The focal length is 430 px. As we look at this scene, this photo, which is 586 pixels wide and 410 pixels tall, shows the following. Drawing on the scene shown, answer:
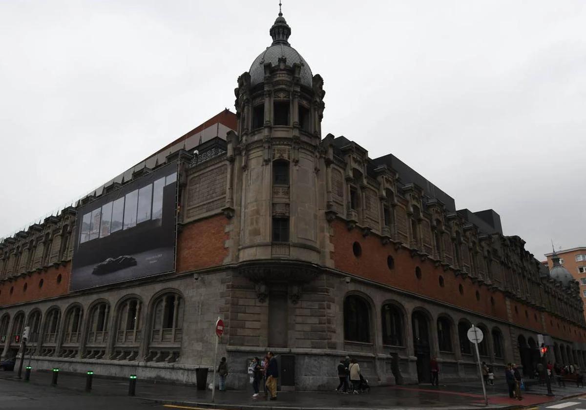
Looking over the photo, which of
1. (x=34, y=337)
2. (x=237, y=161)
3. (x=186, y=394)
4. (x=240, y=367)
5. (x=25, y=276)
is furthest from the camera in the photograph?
(x=25, y=276)

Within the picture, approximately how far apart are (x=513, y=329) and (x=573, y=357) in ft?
125

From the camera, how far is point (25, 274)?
170 ft

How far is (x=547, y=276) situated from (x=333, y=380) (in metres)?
64.4

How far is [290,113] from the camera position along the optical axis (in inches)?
1136

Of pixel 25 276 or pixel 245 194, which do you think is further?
pixel 25 276

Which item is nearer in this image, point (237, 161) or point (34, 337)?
point (237, 161)

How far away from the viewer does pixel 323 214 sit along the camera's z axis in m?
28.3

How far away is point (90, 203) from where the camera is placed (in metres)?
42.1

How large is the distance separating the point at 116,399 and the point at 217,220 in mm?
13488

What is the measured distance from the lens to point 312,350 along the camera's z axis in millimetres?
24422

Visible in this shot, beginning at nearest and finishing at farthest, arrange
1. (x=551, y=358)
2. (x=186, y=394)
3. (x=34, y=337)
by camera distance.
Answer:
(x=186, y=394) → (x=34, y=337) → (x=551, y=358)

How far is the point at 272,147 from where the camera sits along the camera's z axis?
1091 inches

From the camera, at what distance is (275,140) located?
27.8 m

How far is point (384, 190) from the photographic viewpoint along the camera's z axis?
1410 inches

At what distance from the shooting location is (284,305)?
2570 cm

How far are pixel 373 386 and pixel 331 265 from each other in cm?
795

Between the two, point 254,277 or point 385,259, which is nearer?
point 254,277

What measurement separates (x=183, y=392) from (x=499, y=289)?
1716 inches

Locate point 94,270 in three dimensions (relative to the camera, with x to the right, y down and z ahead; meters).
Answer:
(-17.64, 5.82, 38.25)

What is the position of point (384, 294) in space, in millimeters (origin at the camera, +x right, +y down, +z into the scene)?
(6736, 6628, 31922)

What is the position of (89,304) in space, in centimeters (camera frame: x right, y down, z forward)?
(-1792, 876, 3803)

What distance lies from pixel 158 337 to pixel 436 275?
2516 cm
